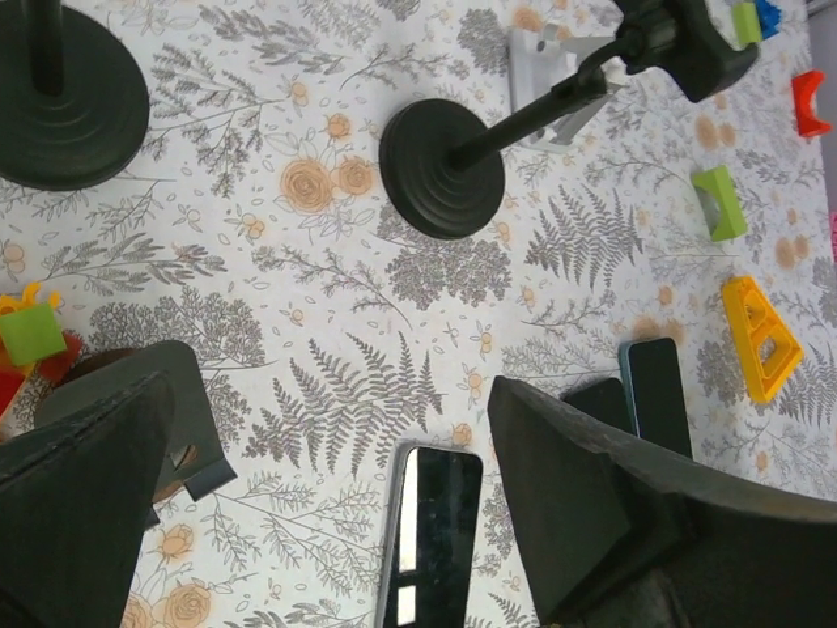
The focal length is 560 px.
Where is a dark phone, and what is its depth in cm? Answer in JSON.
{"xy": [599, 398], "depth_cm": 49.0}
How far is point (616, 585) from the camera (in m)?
0.083
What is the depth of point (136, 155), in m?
0.351
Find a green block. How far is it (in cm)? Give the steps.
Location: (29, 330)
Edge pixels: (23, 309), (39, 359)
Span in pixels = √((39 − 23)² + (359 − 309)²) = 52 px
True span ≈ 2.5 cm
Depth = focal length × true span / span in pixels = 560 × 2.5 / 52 = 26.9 cm
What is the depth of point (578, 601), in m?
0.095
